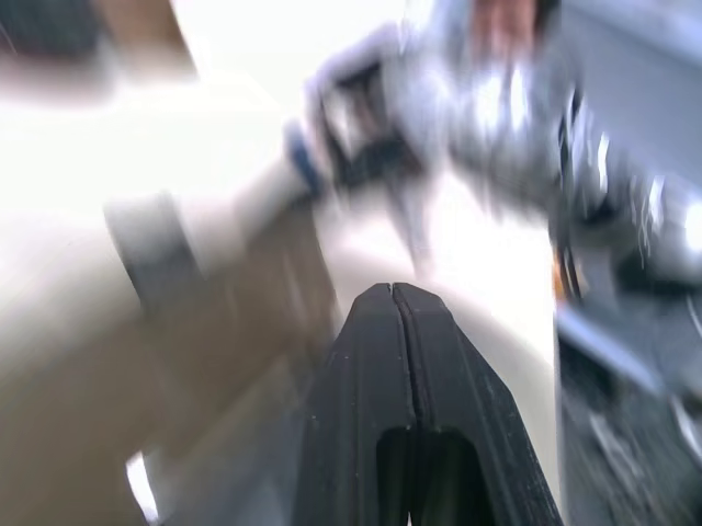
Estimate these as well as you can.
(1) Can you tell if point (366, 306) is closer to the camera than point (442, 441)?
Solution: no
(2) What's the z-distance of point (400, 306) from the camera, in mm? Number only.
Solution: 81
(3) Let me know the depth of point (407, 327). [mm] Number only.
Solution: 74
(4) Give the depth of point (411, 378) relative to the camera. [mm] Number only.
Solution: 64
